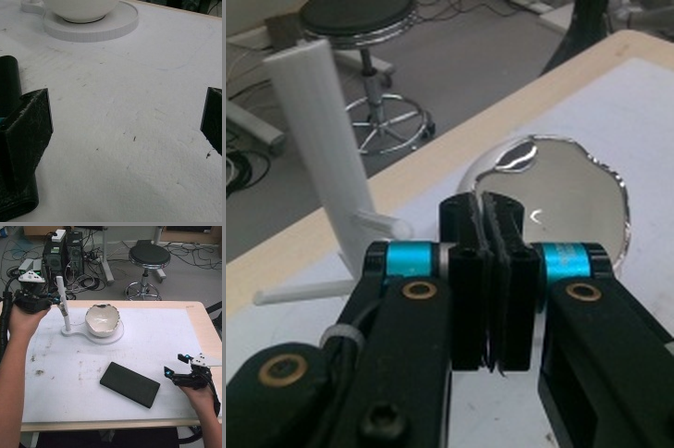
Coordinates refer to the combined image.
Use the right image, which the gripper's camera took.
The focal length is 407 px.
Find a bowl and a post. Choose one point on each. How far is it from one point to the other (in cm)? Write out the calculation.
Bowl: at (565, 184), depth: about 32.8 cm
Post: at (321, 159), depth: about 15.3 cm
Gap in the image plane: about 14.4 cm
Depth gap = 32.8 - 15.3 = 17.5 cm
Distance = sqrt(gap in the image plane^2 + depth gap^2) = sqrt(14.4^2 + 17.5^2) = 22.7 cm
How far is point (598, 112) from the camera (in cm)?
50.7
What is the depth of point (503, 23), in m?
2.059
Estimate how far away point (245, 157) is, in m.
1.484
